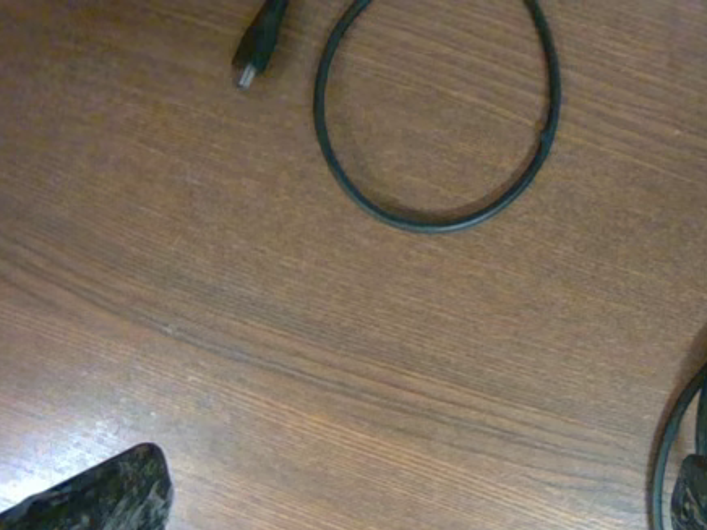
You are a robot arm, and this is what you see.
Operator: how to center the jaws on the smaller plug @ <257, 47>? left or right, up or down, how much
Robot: You'd go 88mm left and 67mm up.
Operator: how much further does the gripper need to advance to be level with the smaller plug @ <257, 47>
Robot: That'd be 220mm.
